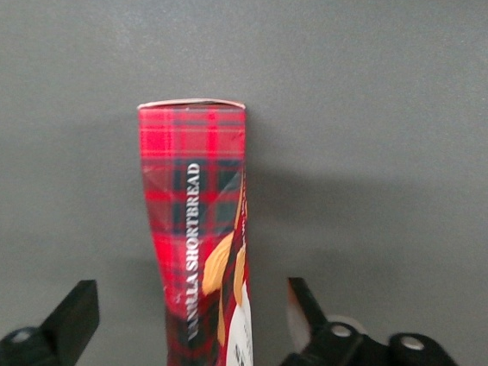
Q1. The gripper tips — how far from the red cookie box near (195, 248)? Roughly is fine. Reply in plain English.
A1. It's 42 mm.

